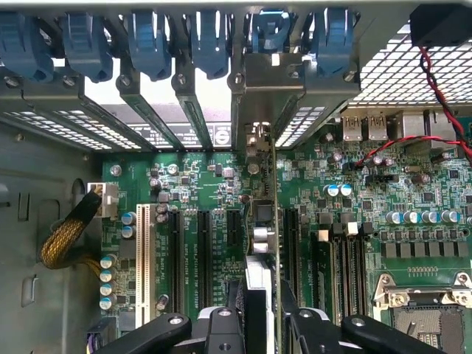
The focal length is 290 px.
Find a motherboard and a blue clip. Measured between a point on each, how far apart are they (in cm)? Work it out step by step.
Motherboard: at (374, 241), depth ≈ 21.0 cm
Blue clip: at (25, 53), depth ≈ 9.1 cm
Difference across the image ≈ 18.8 cm
Depth difference = 21.0 − 9.1 = 11.9 cm
Distance = √(difference across the image² + depth difference²) = √(18.8² + 11.9²) = 22.2 cm
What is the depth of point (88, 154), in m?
0.20
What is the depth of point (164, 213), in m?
0.21
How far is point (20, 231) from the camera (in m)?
0.14
